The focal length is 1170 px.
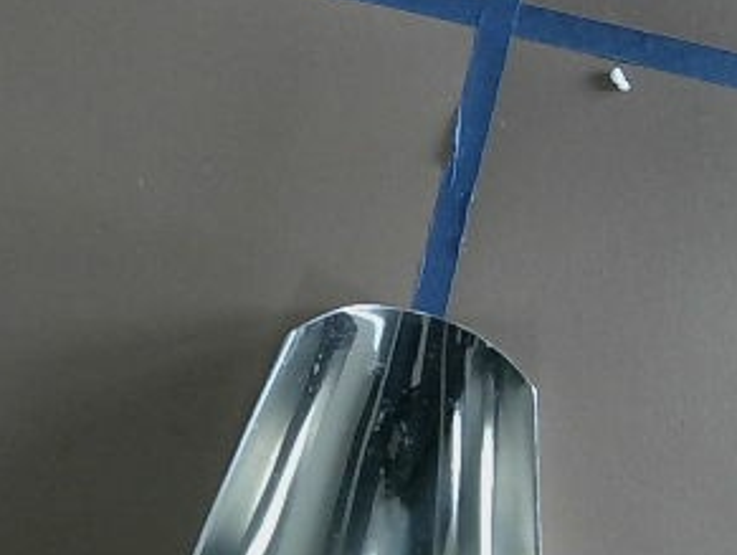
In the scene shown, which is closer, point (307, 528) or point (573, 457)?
point (307, 528)

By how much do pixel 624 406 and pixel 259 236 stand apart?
0.12 m

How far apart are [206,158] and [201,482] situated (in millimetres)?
94

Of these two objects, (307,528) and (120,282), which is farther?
(120,282)

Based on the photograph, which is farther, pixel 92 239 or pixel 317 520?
pixel 92 239

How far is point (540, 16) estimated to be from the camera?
1.122 feet

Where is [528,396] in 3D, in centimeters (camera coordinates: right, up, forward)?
(4.5, -3.4, 33.2)

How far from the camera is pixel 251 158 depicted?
341mm

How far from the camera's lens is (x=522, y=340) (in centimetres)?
34.1

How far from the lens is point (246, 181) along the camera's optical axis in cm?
34.1

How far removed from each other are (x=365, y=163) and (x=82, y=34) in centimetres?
9.1

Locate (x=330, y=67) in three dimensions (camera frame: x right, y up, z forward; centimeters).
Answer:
(-1.1, 6.1, 34.2)

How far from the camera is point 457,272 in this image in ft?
1.12

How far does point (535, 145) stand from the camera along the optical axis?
342mm

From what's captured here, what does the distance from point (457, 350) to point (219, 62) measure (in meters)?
0.11

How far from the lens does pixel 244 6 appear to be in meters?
0.34

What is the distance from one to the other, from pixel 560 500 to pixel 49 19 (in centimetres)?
20.4

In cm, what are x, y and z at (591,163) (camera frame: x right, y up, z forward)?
(6.5, 3.3, 34.2)

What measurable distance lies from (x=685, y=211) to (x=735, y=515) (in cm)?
9.0

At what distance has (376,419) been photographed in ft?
1.07

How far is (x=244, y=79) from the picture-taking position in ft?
1.12
